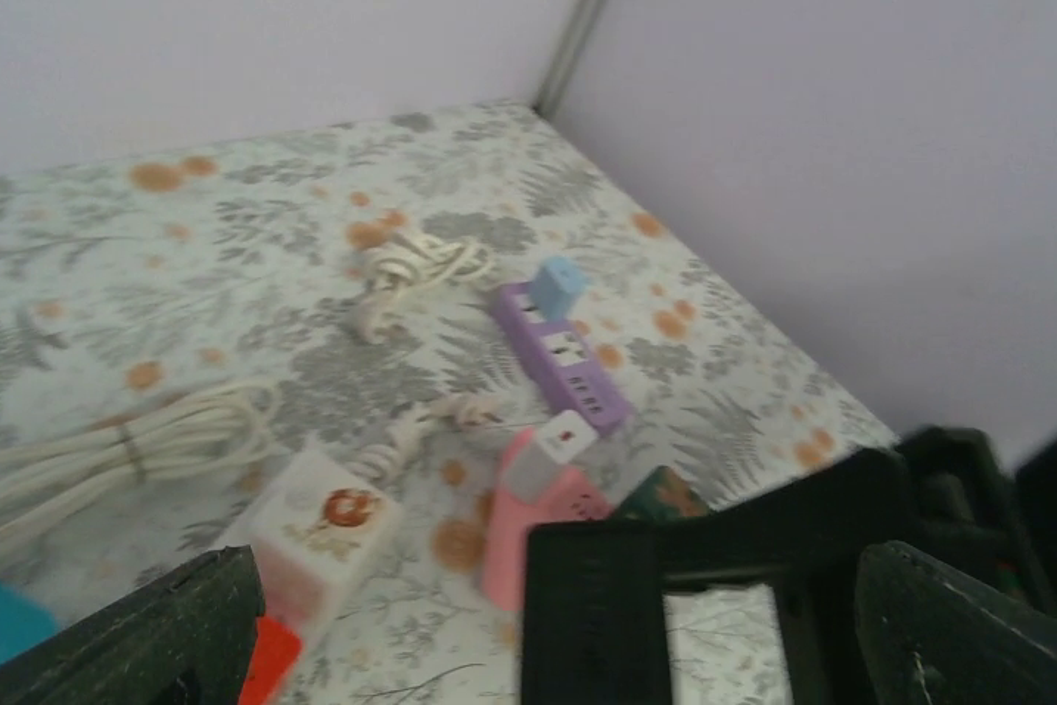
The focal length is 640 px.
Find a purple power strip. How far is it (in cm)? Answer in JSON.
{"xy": [562, 366], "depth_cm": 54.5}
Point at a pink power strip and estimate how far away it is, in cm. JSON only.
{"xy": [571, 502], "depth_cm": 45.2}
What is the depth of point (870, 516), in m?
0.135
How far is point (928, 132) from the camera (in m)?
0.651
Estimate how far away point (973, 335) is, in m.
0.692
